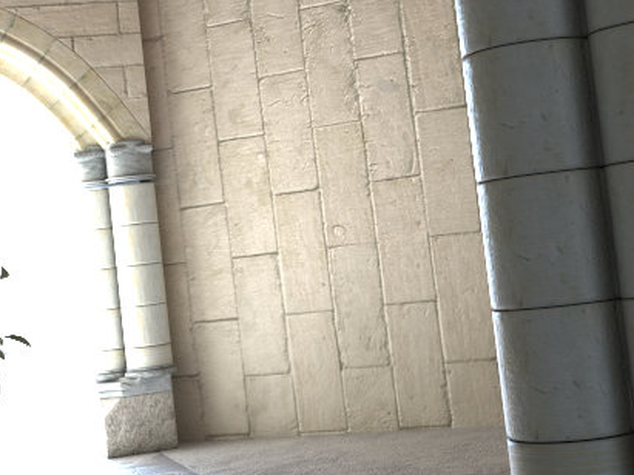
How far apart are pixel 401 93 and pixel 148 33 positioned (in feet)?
5.58

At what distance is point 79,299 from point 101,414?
1.93 metres

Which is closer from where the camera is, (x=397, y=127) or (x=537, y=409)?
(x=537, y=409)

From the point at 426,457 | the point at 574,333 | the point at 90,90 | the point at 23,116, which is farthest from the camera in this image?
the point at 23,116

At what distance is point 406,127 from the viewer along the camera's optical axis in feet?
24.2

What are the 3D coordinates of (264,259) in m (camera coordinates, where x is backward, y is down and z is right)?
(-7.81, 0.13, -0.30)

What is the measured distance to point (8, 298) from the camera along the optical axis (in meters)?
9.45

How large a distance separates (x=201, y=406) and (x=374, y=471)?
2122 millimetres

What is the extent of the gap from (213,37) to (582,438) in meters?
5.87

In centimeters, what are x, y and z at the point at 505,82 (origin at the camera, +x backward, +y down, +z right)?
(-238, -27, 33)

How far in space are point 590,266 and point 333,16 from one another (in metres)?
5.37

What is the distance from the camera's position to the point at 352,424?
7588 mm

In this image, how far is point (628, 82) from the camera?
7.48 feet

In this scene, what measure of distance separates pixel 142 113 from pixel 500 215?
5.68 m

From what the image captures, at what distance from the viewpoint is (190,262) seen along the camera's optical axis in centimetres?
805

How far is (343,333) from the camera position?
7593 millimetres

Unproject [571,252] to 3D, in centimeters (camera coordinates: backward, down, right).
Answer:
(-235, 3, 44)

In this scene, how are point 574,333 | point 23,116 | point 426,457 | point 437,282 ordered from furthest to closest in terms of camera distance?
point 23,116
point 437,282
point 426,457
point 574,333

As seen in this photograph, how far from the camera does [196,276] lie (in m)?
8.03

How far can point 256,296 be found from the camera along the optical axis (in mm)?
7844

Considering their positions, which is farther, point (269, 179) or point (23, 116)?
point (23, 116)

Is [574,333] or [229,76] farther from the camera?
[229,76]

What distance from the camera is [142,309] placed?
7.80 metres
